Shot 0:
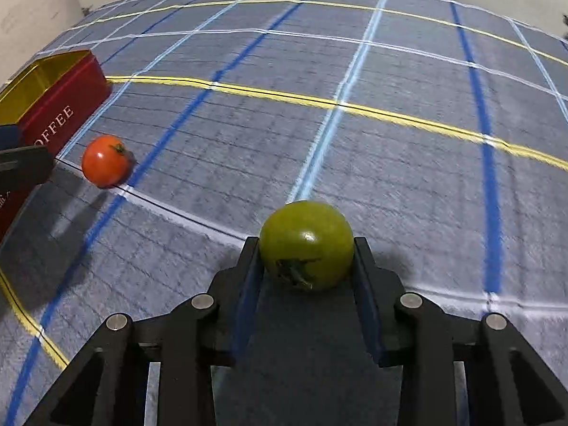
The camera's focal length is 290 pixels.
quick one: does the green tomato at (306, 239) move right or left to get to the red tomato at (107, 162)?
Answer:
left
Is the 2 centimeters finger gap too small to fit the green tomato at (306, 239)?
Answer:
yes
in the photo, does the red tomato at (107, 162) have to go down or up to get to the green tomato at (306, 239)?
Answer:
down
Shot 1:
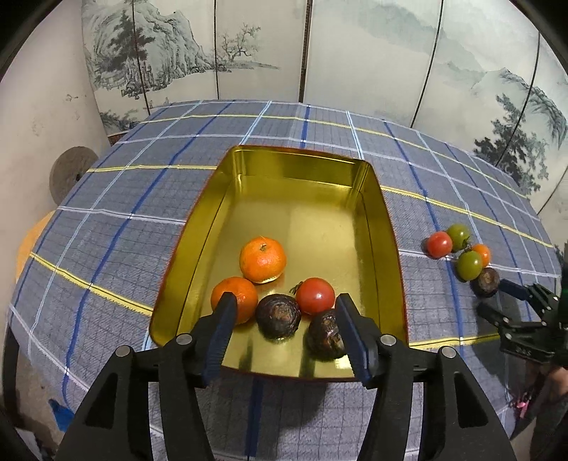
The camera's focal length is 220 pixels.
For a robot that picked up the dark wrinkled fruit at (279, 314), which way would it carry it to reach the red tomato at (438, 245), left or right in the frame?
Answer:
right
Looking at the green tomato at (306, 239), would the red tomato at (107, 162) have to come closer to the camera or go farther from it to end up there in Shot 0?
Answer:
closer
